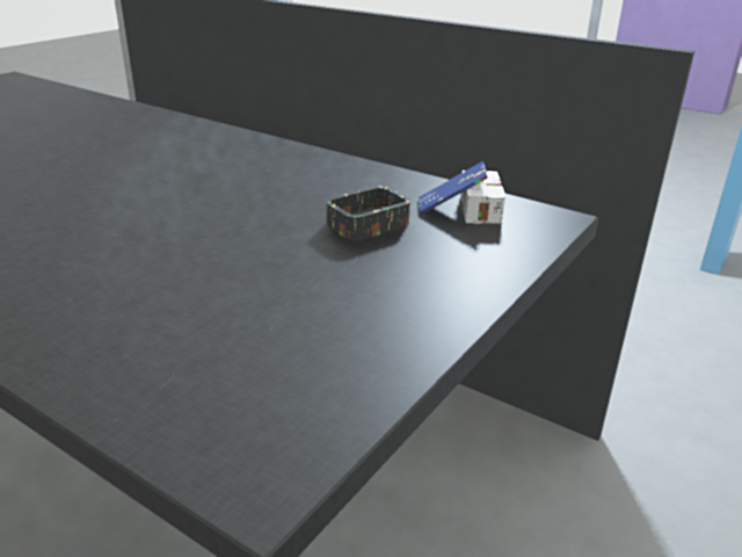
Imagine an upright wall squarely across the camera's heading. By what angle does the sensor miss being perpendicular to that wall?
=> 61°.
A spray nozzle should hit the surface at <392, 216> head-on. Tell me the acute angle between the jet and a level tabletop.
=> 0°.
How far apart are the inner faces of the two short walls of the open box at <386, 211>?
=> 8 centimeters.
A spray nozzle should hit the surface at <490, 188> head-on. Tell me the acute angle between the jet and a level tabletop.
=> 90°.
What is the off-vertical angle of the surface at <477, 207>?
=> 0°.
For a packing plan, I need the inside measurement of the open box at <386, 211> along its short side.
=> 6 centimeters.
